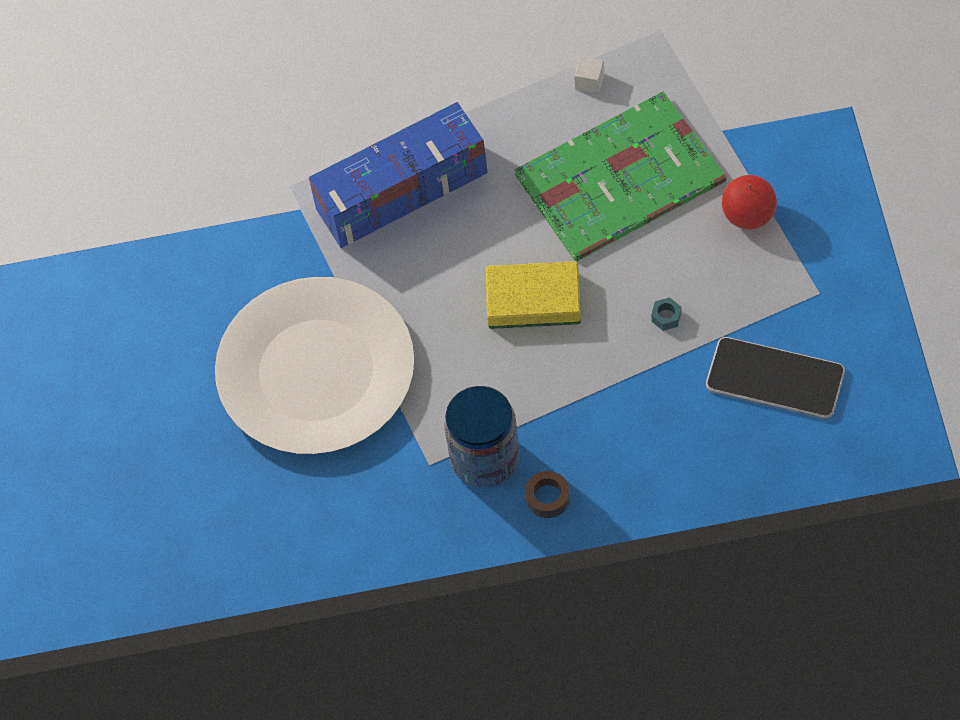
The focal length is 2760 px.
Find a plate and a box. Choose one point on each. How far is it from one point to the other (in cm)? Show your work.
Plate: at (314, 365), depth ≈ 325.9 cm
Box: at (399, 174), depth ≈ 329.1 cm
Gap in the image plane ≈ 24.8 cm
Depth gap = 329.1 − 325.9 = 3.2 cm
Straight-line distance = √(gap in the image plane² + depth gap²) = √(24.8² + 3.2²) = 25.0 cm
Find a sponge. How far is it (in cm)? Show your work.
Location: (533, 295)
Edge pixels: (486, 297), (579, 292)
Apparent size = √((579 − 486)² + (297 − 292)²) = 93 px
Physical size ≈ 11.0 cm
Depth = focal length × physical size ÷ apparent size = 2760 × 11.0 ÷ 93 = 326.5 cm
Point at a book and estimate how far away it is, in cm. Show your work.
Location: (619, 176)
Edge pixels: (544, 216), (695, 135)
Apparent size = √((695 − 544)² + (216 − 135)²) = 171 px
Physical size ≈ 21.3 cm
Depth = focal length × physical size ÷ apparent size = 2760 × 21.3 ÷ 171 = 343.8 cm
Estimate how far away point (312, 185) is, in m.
3.301
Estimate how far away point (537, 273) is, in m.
3.268
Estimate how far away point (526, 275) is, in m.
3.268
